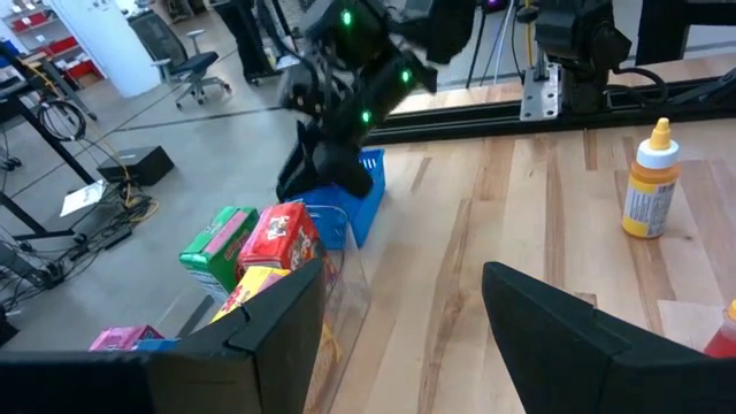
TCP to the blue bin near (x=323, y=196) along tool axis - 32 centimetres
required lateral move for the blue bin near (x=323, y=196) - left
the yellow squeeze bottle sideways correction - 23 centimetres right
